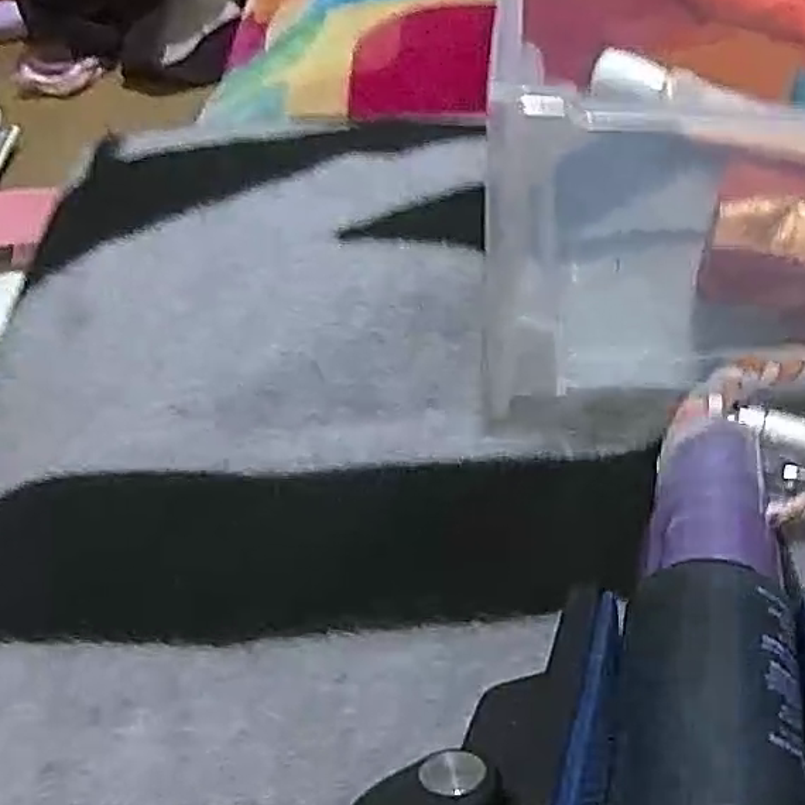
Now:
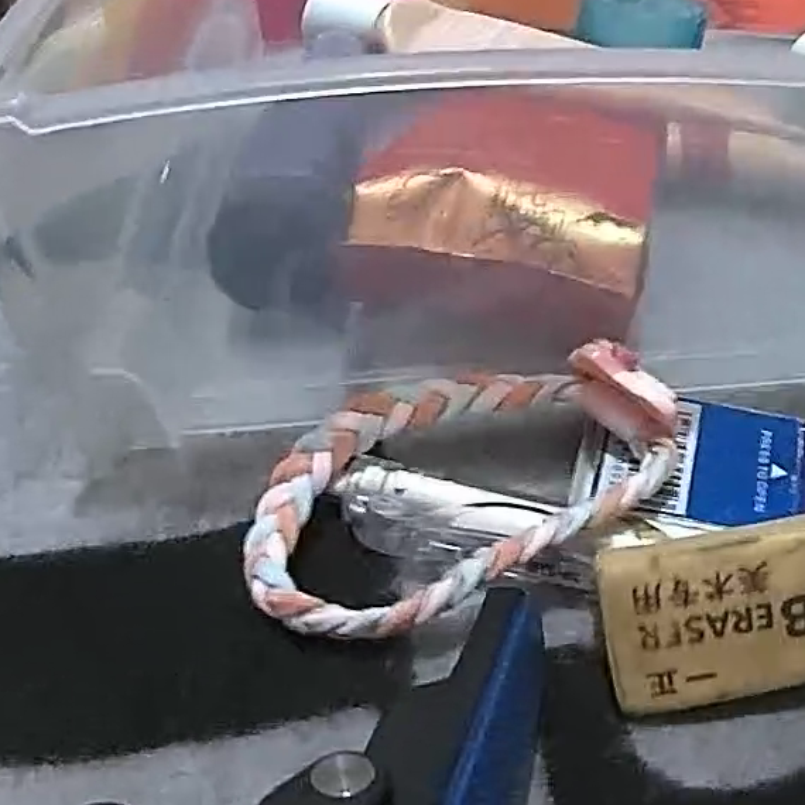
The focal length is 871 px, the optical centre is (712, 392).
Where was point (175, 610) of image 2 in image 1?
[589, 509]
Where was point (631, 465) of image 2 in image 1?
out of view
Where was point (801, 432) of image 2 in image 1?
out of view
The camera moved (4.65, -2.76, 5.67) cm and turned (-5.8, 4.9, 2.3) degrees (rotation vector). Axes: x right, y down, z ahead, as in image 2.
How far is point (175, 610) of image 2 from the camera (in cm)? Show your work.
Match in image 1: (589, 509)
Lens distortion: too large to triangulate
Depth: about 11.7 cm
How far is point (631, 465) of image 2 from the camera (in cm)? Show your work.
Match in image 1: out of view, so can't triangulate
Depth: about 14.9 cm
